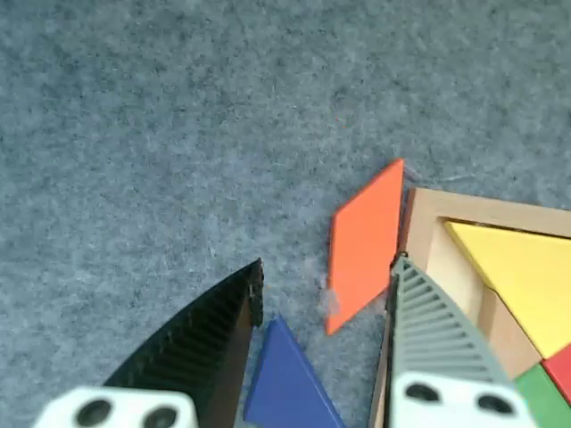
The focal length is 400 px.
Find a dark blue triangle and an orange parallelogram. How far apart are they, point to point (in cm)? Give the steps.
Dark blue triangle: at (288, 397), depth ≈ 16.2 cm
Orange parallelogram: at (366, 223), depth ≈ 15.6 cm
Offset across the image ≈ 7.6 cm
Depth offset = 16.2 - 15.6 = 0.6 cm
Distance = √(offset across the image² + depth offset²) = √(7.6² + 0.6²) = 7.6 cm
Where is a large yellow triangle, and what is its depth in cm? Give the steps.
Pixel: (526, 267)
Edge pixels: (496, 291), (564, 239)
Apparent span = √((564 - 496)² + (291 - 239)²) = 86 px
Physical span ≈ 3.3 cm
Distance = focal length · physical span / apparent span = 400 · 3.3 / 86 = 15.3 cm
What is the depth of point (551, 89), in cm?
16.1
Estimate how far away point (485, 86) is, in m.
0.161
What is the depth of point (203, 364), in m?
0.088
